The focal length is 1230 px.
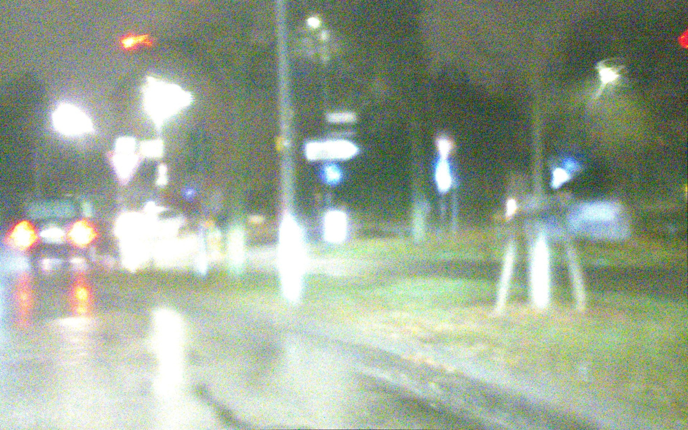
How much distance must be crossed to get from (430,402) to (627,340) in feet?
11.7

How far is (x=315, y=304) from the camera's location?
1709 cm

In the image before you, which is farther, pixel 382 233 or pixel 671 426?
pixel 382 233

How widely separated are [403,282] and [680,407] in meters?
12.9

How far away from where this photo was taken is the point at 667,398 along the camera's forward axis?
8.65m

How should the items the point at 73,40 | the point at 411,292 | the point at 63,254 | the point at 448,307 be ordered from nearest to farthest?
the point at 448,307, the point at 411,292, the point at 73,40, the point at 63,254

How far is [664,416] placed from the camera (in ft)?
26.4

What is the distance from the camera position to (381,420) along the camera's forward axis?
8.61 m

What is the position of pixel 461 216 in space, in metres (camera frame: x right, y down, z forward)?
(4.57, 0.21, 46.70)

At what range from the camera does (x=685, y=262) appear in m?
23.3

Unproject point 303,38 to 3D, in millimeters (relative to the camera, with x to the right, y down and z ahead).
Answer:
(-690, -3095, 22248)

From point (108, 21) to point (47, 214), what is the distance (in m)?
9.96

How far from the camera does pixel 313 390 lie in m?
10.0

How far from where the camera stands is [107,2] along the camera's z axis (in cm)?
2108

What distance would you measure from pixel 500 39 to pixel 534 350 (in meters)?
4.33

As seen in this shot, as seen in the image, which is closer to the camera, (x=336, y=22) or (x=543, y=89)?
(x=543, y=89)

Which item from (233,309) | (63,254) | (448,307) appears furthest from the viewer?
(63,254)

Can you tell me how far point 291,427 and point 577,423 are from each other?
1.97m

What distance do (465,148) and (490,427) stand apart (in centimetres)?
3873

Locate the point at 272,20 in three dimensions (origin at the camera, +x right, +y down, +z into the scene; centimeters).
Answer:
(-114, -311, 2019)

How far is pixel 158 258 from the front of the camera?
27.6 m

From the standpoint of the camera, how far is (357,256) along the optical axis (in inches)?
1226

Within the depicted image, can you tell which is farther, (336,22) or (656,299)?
(336,22)
